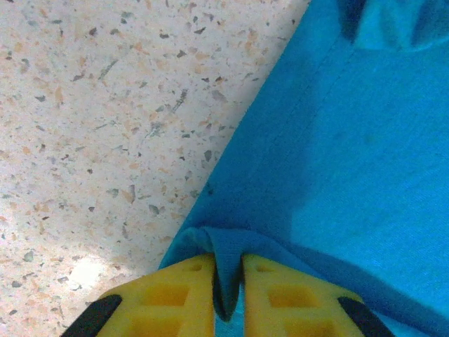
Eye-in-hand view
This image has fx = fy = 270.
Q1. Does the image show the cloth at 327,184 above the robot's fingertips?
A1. yes

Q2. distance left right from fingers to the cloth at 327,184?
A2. right 1.2 inches

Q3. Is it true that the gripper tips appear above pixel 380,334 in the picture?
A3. yes

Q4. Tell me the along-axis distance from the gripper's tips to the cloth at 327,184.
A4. approx. 0.3 inches

